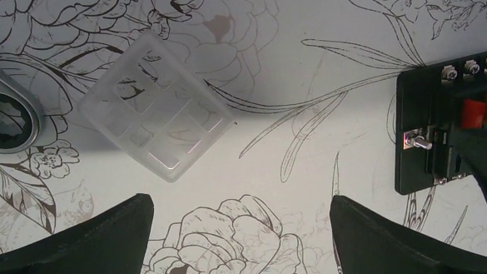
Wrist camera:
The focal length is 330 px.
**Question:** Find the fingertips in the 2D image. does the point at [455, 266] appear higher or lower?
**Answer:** lower

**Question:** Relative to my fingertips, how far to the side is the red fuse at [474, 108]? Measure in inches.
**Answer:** right by 5.4

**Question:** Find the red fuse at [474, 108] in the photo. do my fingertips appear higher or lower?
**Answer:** lower

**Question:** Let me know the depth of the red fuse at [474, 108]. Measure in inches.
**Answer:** 7.2

